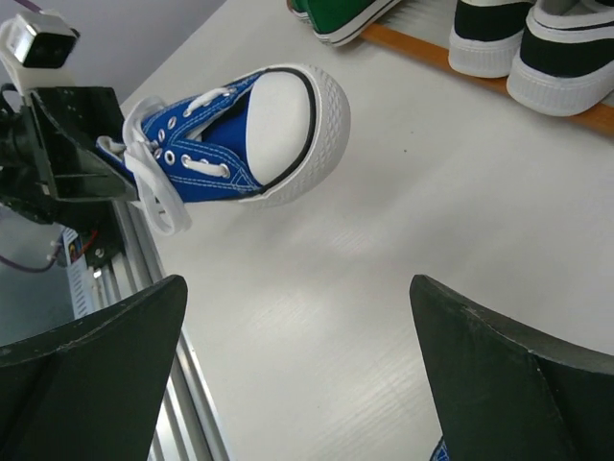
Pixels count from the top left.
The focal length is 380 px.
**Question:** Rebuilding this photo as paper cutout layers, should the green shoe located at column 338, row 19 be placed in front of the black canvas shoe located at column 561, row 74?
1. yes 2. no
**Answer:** 2

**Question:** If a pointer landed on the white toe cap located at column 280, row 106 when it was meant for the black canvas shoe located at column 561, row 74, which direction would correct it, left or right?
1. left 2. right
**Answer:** 2

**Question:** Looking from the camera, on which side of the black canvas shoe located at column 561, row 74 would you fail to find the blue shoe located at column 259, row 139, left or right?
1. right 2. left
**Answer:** 1

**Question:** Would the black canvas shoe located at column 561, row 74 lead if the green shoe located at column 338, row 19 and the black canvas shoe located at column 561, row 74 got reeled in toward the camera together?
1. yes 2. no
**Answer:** 1

